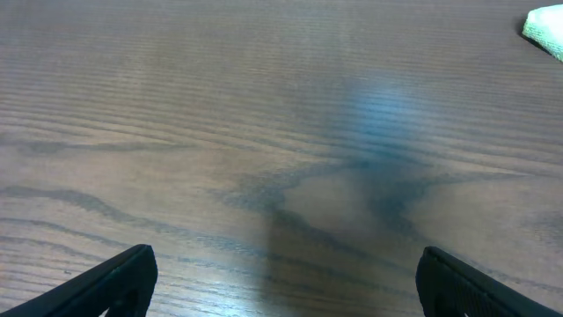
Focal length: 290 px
<question>Do I correct left or right to get aligned with the cloth at (x=544, y=21)? Reply in plain English.</question>
<answer>I'm going with right.</answer>
<question>Please report the up or down distance, in the wrist camera image, between the gripper's pointing line and the cloth at (x=544, y=21). Measure in inches. Round it. Reply in plain English.</question>
<answer>That's 3 inches up, gripper frame.</answer>
<question>What's the depth to the cloth at (x=544, y=21) (inches)? Round it. Reply in plain English.</question>
<answer>About 9 inches from the camera.</answer>
